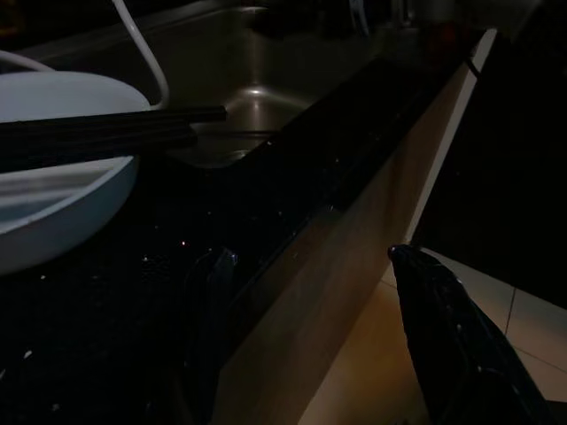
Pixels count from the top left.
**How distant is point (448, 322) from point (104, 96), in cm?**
21.8 centimeters

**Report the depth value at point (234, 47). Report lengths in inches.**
25.3 inches

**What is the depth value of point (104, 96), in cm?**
20.9 centimeters

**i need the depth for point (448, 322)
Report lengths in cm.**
7.2 centimeters

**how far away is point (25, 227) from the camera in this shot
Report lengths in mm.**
135 millimeters

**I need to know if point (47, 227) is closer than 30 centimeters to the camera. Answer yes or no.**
yes

